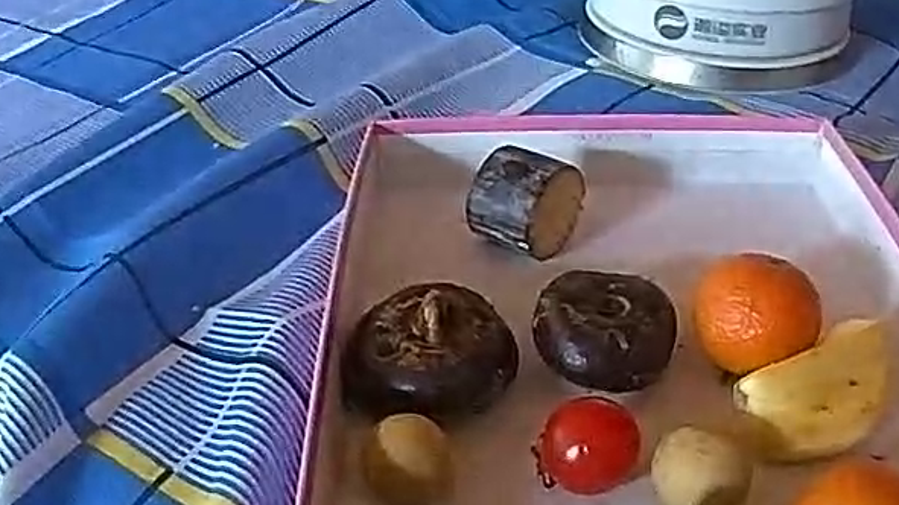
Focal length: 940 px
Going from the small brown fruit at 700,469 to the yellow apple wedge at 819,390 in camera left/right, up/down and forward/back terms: 0.036 m to the right, 0.016 m up and 0.017 m forward.
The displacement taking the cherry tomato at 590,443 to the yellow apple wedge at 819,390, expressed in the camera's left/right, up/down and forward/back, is 0.062 m to the right, 0.011 m up and 0.008 m forward.
